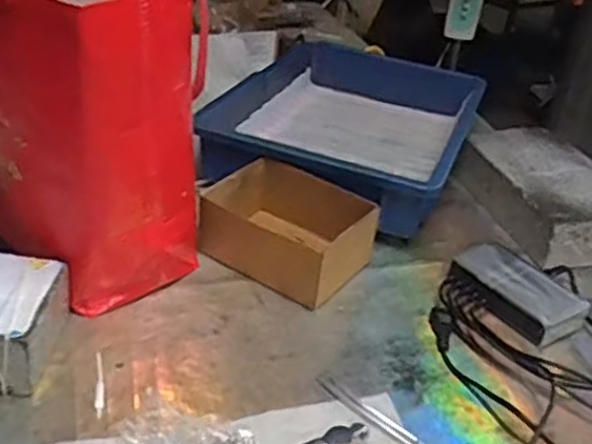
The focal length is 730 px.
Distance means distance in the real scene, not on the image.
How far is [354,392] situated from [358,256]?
0.17m

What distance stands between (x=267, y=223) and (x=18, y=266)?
0.919 ft

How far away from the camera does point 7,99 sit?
0.57 meters

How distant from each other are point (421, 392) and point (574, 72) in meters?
1.15

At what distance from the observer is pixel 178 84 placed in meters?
0.59

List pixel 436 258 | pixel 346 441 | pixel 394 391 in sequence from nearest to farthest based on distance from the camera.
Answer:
pixel 346 441 → pixel 394 391 → pixel 436 258

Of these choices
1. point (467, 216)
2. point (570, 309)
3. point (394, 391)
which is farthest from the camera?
point (467, 216)

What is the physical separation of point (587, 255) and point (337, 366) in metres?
0.34

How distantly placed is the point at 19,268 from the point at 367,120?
0.56m

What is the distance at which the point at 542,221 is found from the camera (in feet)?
2.65

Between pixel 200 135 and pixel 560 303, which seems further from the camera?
pixel 200 135

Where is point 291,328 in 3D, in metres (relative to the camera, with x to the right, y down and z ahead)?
(-0.004, 0.098, 0.673)

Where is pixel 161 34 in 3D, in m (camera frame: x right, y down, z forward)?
(-0.101, -0.141, 0.553)

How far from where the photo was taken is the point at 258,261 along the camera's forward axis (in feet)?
2.31

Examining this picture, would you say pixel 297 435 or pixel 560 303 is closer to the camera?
pixel 297 435

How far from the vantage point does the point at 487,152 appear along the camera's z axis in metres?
0.87

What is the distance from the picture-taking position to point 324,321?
0.69 metres

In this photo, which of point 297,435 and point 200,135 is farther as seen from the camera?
point 200,135

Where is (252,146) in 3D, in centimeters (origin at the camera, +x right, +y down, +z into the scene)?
(-4.7, -8.1, 79.4)

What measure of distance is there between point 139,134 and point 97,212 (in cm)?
7.8

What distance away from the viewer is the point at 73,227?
0.61 metres

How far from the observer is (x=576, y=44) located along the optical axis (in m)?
1.55

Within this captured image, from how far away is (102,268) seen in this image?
64.1 centimetres
